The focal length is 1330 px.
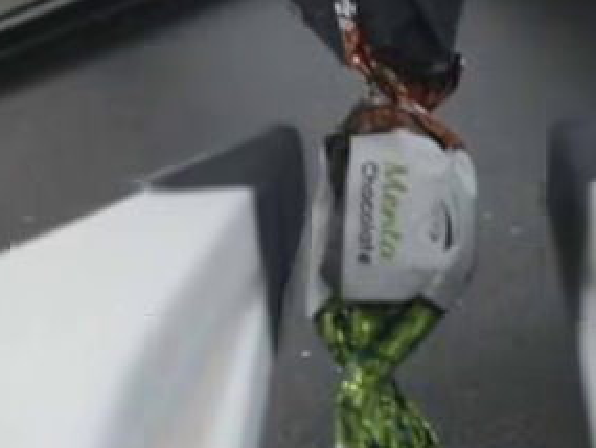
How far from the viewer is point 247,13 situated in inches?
23.03

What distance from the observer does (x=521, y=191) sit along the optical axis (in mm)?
443

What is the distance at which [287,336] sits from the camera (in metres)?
0.45

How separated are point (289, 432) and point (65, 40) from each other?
28.4 centimetres

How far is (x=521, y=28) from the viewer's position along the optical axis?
495mm

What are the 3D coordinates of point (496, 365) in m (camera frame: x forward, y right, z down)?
(0.404, 0.060, 0.043)

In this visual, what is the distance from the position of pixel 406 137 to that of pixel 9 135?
1.590 ft

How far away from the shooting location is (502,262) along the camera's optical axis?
16.82 inches

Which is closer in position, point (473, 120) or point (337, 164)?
point (337, 164)

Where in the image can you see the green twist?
(379, 413)

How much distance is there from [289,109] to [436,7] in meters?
0.37

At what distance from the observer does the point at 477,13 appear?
514mm

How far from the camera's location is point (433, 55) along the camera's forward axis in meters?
0.16

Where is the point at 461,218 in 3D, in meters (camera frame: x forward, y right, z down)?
(0.145, 0.018, -0.001)

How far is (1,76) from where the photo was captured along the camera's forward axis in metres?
0.65
